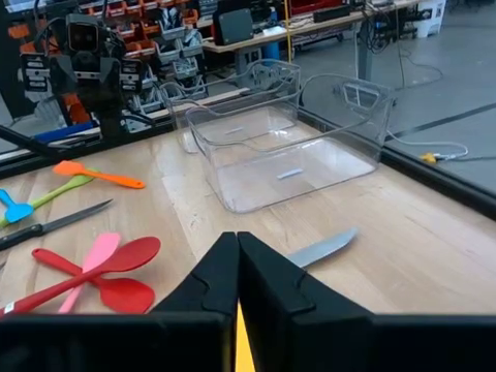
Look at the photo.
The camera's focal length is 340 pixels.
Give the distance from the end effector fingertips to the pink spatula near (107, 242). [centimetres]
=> 33.6 centimetres
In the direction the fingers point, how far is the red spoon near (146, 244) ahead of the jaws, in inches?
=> 9.1 inches
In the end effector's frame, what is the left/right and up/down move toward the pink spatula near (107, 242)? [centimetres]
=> 12.8 centimetres to the left, then 15.4 centimetres down
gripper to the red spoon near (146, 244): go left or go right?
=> left
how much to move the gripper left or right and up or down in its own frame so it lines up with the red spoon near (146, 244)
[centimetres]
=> 7.3 centimetres to the left, then 13.3 centimetres down
